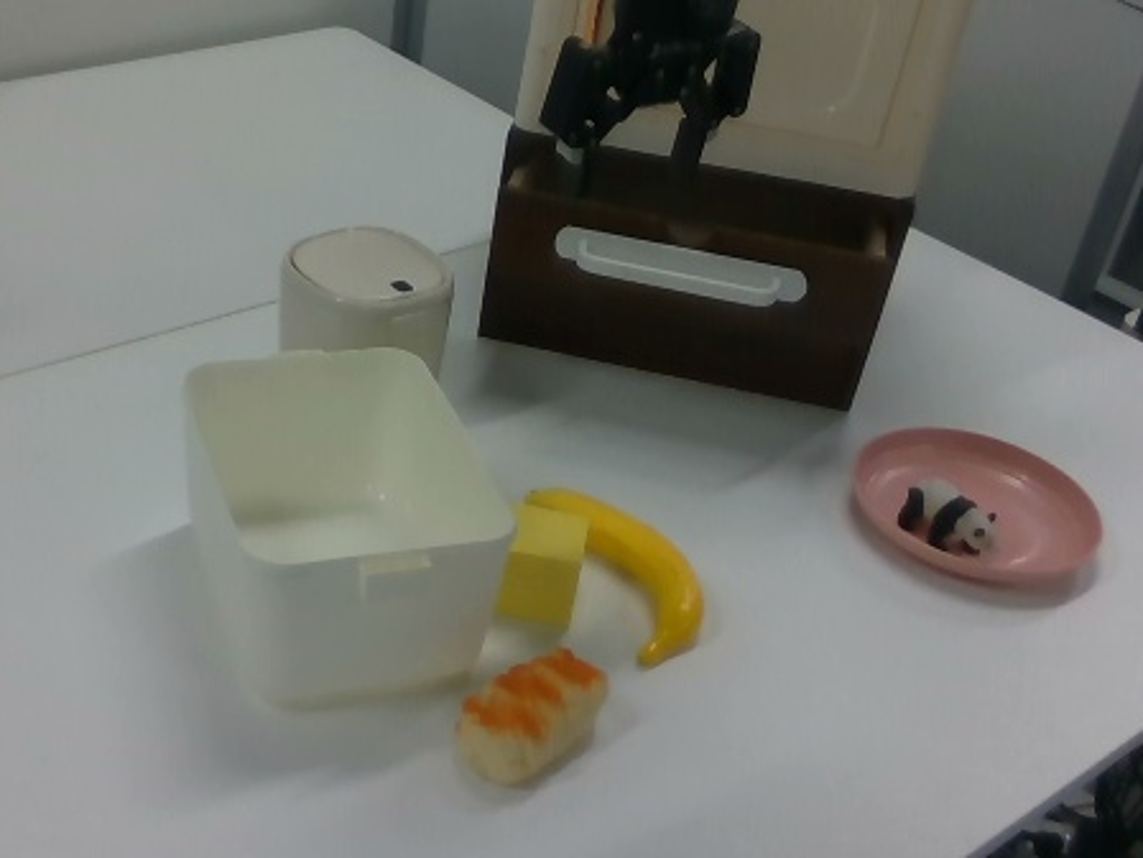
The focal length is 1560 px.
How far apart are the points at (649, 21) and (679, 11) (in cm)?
2.0
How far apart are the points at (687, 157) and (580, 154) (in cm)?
9.7
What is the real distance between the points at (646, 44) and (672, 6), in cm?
3.5
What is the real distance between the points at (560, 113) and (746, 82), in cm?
13.5
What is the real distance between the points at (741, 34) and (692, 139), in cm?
7.5
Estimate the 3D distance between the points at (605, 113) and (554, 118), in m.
0.03
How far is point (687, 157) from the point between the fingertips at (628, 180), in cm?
4.5
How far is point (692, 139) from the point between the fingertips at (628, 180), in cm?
5.1
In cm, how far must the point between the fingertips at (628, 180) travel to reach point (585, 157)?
5.8
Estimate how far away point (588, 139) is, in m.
0.98
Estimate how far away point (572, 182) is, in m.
1.00
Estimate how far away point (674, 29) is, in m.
0.93
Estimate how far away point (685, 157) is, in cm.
104.6
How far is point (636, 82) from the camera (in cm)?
96.6
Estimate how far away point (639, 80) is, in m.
0.96
